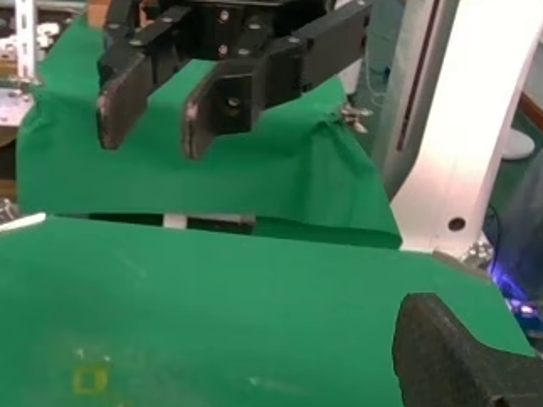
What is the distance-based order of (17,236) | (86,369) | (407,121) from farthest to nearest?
(407,121)
(17,236)
(86,369)

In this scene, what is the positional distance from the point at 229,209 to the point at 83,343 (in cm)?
74.7

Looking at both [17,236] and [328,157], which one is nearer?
[17,236]

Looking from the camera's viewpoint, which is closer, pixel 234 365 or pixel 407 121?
pixel 234 365

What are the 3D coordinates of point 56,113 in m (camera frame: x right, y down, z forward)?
(-0.389, -0.166, 1.301)

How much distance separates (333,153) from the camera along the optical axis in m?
1.389

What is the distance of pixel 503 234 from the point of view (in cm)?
229.5

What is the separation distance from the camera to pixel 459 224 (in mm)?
2144

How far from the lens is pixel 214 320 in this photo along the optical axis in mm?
762

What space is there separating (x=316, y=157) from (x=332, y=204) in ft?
0.322

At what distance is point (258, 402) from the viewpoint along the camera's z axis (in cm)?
66.5

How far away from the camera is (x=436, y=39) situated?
6.203ft

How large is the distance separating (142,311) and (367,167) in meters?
0.750

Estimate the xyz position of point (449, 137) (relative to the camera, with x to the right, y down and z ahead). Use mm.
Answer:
(441, -165, 2043)

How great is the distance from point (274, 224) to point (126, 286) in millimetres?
649

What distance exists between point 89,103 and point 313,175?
430mm

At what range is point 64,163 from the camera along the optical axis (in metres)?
1.341

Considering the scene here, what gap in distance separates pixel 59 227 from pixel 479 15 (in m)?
1.324

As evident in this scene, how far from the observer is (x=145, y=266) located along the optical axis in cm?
83.0

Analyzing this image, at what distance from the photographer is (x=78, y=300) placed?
74.8cm

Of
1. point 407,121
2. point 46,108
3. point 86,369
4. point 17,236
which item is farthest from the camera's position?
point 407,121

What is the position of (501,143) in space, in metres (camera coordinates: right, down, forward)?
(0.579, -0.148, 2.091)

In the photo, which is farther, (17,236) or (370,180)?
(370,180)
